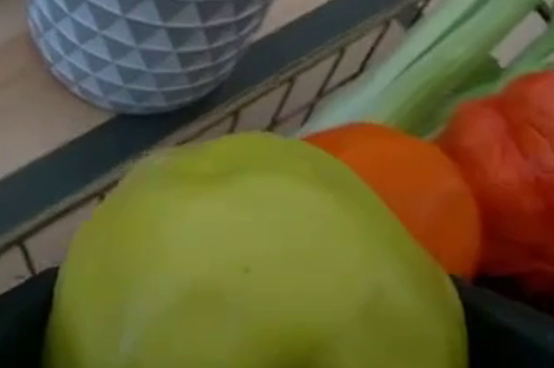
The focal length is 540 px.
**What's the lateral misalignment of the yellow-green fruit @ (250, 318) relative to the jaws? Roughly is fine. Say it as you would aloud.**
left four millimetres

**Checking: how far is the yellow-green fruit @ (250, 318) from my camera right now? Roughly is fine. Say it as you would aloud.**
seventy-one millimetres

